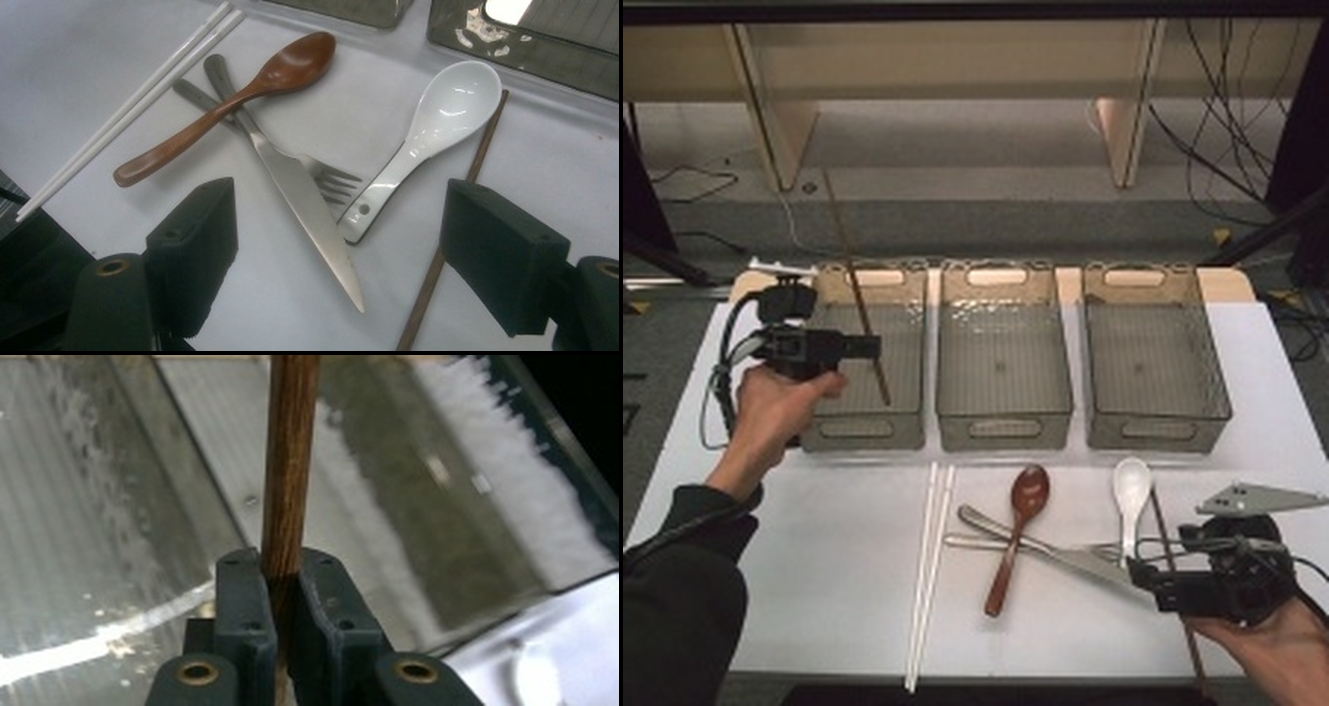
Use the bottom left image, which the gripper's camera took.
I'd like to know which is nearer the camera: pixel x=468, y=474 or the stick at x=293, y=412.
Going with the stick at x=293, y=412.

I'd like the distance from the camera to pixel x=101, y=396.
Roughly 24.4 cm.

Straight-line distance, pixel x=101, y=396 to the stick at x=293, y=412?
About 19.1 cm.

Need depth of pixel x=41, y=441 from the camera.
Depth: 26.2 cm.

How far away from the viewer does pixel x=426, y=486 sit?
It's about 33.8 cm away.

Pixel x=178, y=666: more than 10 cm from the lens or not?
no

